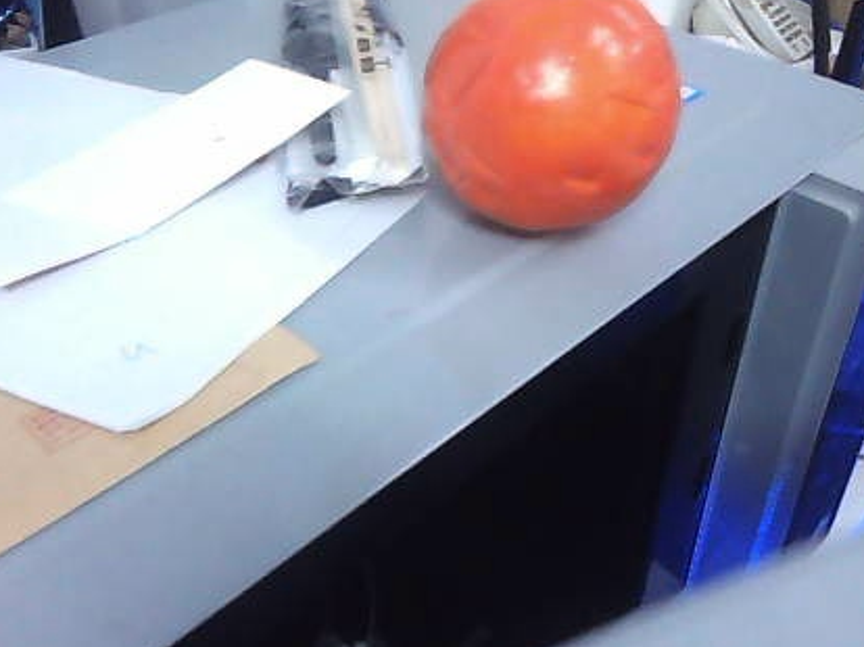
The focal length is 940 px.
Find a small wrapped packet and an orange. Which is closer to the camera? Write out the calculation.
Small wrapped packet: pixel (347, 76), depth ≈ 36.2 cm
Orange: pixel (552, 99), depth ≈ 25.2 cm
Compare the depths: 25.2 < 36.2
Closer: orange
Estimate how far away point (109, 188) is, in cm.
30.9
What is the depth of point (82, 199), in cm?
30.4
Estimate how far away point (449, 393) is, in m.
0.24
